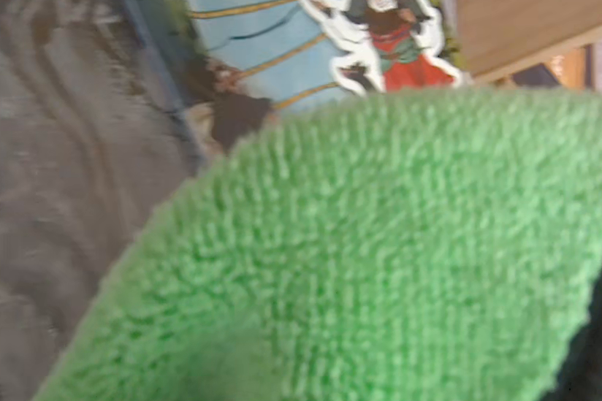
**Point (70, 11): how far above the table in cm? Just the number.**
0.0

